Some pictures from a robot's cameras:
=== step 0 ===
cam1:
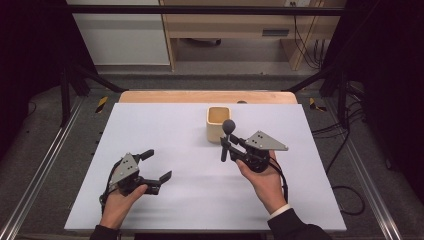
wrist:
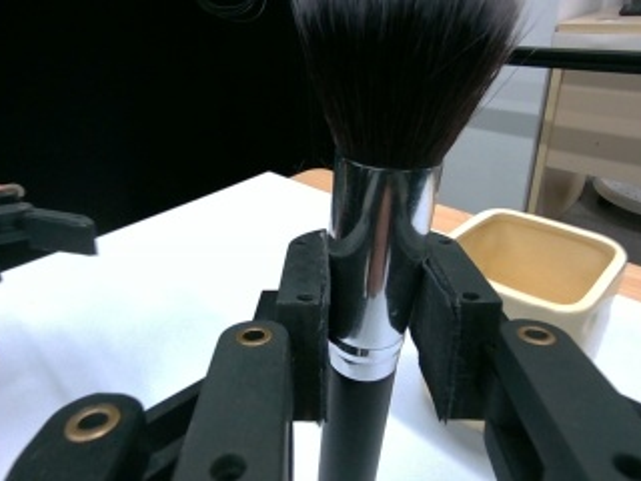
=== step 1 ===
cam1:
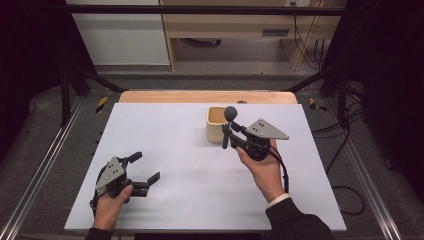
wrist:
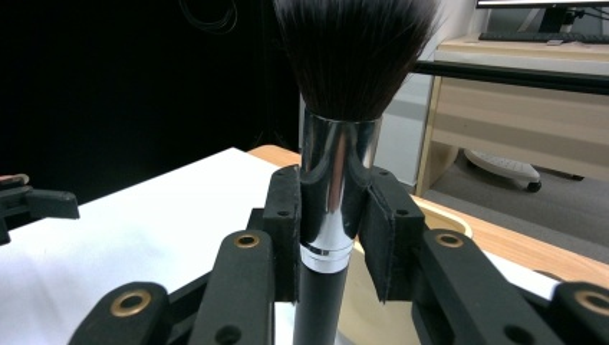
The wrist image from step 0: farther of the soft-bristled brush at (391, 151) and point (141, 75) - Point (141, 75)
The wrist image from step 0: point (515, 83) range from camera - 4.3 feet
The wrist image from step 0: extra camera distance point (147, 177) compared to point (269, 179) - 2.5 feet
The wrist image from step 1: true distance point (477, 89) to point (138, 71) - 4.5 feet
